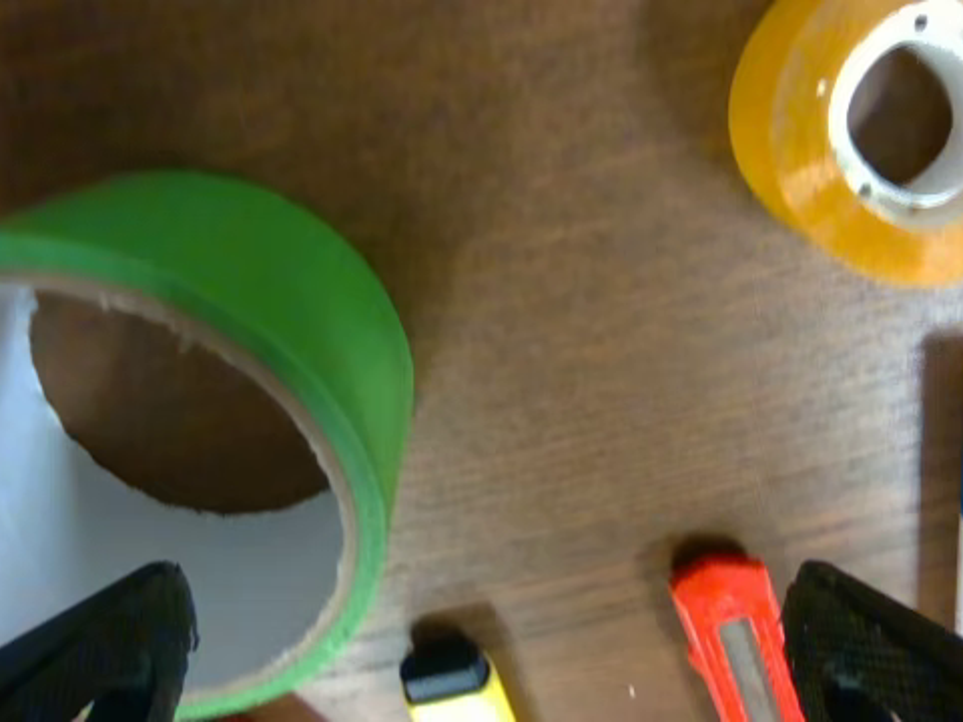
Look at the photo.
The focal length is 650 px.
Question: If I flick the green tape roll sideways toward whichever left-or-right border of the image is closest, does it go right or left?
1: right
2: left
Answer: 2: left

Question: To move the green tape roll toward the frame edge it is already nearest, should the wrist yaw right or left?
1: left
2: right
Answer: 2: right

